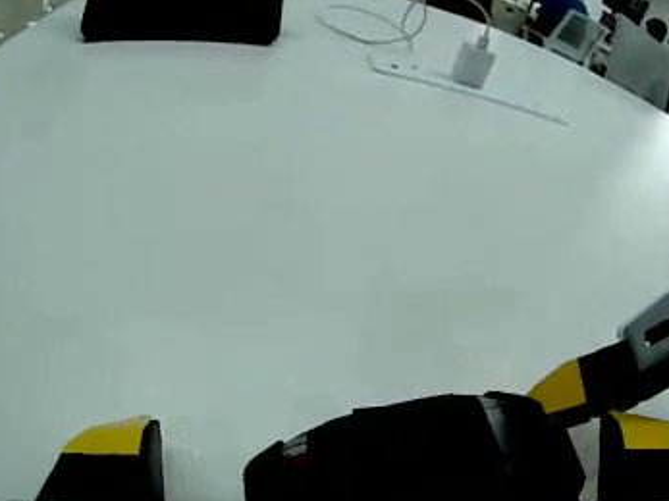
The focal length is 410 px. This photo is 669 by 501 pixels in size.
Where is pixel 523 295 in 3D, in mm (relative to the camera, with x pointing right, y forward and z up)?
(111, 226, -28)

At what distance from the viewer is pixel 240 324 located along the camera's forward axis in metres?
0.176

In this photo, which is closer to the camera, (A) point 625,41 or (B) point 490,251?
(B) point 490,251

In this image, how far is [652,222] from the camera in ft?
1.153

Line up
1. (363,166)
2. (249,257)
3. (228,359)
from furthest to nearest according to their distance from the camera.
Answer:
(363,166) → (249,257) → (228,359)

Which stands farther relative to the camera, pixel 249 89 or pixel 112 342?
pixel 249 89

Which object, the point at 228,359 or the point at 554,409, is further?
the point at 228,359

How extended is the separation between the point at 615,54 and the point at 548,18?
2.042 m

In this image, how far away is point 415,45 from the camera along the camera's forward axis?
1.819 ft

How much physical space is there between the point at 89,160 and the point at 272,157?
0.402 ft

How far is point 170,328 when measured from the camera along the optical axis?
6.51 inches

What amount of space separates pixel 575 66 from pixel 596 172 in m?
0.827

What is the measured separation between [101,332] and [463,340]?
0.555 ft

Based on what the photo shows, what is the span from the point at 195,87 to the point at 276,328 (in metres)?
0.230

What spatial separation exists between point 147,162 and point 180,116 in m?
0.060

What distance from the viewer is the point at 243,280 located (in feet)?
0.630

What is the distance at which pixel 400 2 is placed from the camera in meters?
0.808

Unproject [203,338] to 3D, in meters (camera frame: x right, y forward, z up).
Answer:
(-0.056, 0.167, -0.037)

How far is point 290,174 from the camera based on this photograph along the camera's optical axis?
0.257 metres

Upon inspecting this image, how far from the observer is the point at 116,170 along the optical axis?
222 millimetres

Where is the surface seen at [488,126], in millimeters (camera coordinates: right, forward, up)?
(160, 396, 131)

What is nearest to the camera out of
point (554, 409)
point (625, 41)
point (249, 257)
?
point (554, 409)

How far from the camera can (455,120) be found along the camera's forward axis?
382mm
